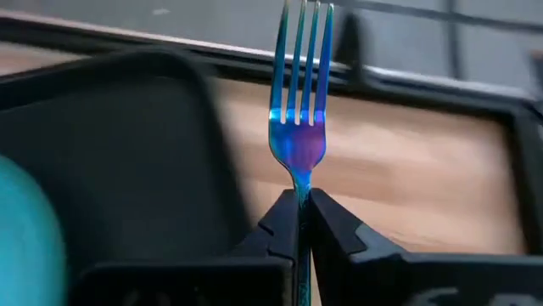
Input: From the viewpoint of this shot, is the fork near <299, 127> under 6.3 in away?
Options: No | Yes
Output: Yes
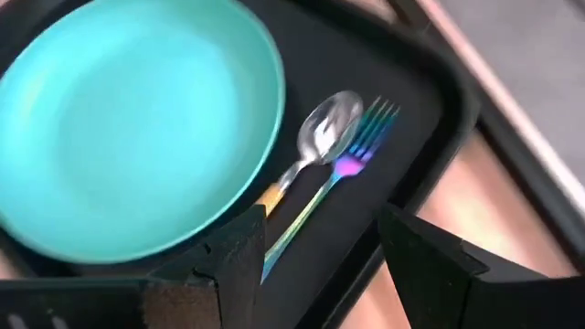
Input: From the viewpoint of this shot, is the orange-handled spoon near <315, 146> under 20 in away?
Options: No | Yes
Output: Yes
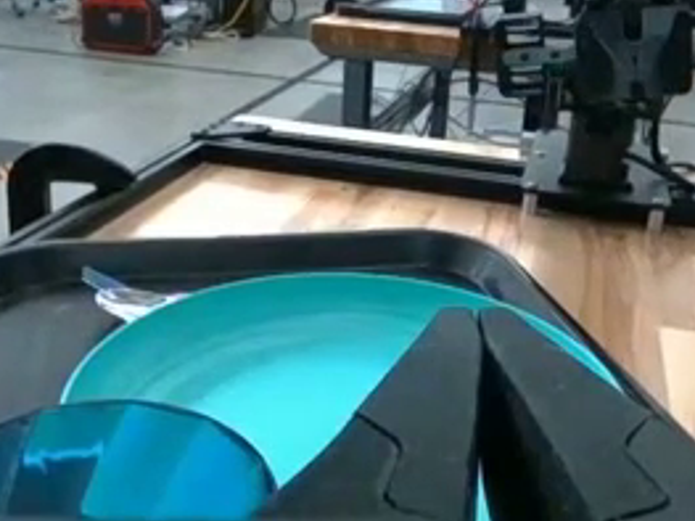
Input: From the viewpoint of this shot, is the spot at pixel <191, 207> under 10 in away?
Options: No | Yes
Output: No
